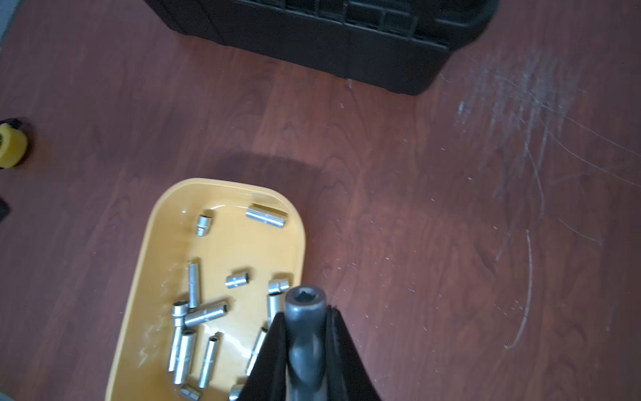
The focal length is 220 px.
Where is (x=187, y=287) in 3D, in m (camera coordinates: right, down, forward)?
(-0.154, 0.102, 0.277)

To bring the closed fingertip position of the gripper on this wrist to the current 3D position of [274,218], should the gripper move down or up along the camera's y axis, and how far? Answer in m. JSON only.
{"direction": "up", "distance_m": 0.029}

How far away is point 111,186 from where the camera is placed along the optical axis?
0.312 metres

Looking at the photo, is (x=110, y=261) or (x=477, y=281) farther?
(x=110, y=261)

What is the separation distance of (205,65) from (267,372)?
0.371m

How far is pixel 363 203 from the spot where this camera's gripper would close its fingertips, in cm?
19.1

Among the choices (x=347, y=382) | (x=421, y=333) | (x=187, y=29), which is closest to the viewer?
(x=347, y=382)

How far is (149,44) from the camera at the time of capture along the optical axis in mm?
342

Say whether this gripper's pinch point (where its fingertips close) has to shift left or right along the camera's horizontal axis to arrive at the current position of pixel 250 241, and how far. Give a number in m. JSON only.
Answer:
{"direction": "left", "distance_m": 0.077}

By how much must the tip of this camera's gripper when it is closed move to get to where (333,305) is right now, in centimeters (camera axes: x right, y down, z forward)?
(2.4, 6.3, 16.0)

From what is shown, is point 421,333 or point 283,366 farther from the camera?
point 421,333

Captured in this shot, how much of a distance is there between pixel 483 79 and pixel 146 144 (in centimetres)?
44.9

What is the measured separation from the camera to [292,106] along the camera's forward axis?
0.981 feet

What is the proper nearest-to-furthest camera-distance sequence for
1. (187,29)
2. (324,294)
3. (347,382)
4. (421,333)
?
(347,382), (324,294), (421,333), (187,29)

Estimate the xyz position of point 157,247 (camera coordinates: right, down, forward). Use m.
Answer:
(-0.164, 0.049, 0.239)

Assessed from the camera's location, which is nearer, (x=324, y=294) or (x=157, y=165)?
(x=324, y=294)

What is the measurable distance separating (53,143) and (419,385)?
0.567 m

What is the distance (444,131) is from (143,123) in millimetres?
405

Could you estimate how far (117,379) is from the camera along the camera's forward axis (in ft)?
0.692

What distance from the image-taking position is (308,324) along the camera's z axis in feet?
0.269

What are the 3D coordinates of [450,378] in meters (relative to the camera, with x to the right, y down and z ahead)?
(0.142, 0.173, 0.231)

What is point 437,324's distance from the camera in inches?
9.45

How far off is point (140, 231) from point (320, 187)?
0.244 metres

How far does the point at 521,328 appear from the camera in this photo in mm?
230

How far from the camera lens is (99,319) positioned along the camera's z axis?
285 mm

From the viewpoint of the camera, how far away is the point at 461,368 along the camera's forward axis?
0.231m

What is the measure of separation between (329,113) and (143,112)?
268mm
